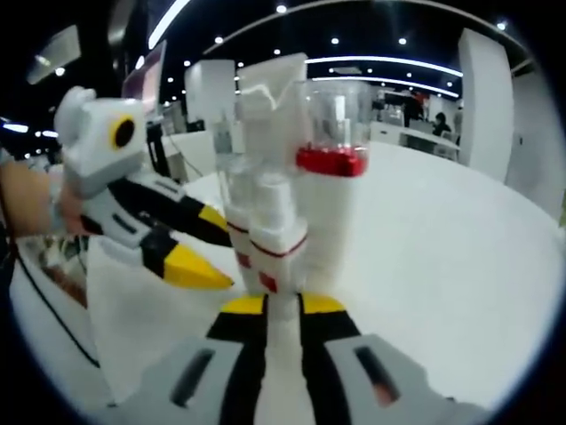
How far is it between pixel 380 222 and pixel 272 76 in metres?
0.25

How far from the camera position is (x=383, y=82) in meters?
3.71

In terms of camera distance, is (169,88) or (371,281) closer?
(371,281)

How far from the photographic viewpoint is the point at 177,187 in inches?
6.28

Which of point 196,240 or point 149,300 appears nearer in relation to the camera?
point 149,300

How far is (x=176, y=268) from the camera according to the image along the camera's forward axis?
104mm

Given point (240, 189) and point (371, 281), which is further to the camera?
point (371, 281)

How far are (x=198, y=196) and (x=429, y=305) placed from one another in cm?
43.8

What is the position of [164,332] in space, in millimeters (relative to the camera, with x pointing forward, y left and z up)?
(125, 115, -118)

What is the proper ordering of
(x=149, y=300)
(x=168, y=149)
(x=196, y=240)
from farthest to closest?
(x=168, y=149) → (x=196, y=240) → (x=149, y=300)

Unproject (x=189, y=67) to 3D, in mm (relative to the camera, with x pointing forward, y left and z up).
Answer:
(2906, 2169, 3359)

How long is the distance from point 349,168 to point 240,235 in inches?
2.93

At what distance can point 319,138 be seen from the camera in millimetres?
91

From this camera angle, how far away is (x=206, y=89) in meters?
3.16

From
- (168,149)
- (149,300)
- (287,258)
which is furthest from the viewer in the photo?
(168,149)

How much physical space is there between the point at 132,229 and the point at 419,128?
3.41 m

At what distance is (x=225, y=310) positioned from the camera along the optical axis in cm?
8.7

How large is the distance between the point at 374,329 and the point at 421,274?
0.318 ft

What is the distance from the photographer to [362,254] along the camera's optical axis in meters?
0.21

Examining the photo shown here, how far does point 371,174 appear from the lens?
1.424 feet

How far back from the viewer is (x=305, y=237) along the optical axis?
4.24 inches

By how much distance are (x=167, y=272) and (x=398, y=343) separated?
0.19 metres

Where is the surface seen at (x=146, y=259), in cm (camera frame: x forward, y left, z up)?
(9.9, 9.3, -3.2)
